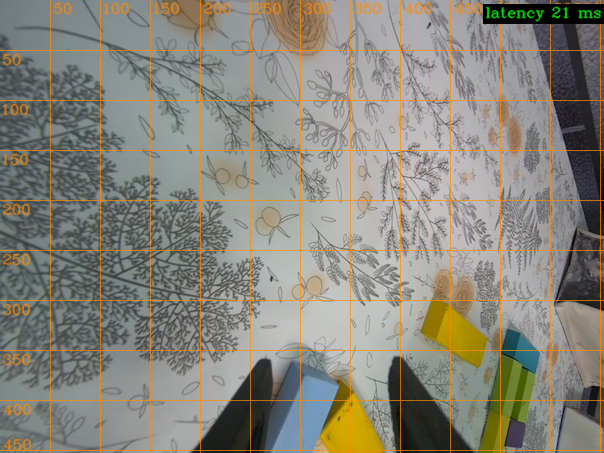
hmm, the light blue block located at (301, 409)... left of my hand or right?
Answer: left
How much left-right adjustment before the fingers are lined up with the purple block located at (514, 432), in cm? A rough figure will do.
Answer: 23 cm to the right
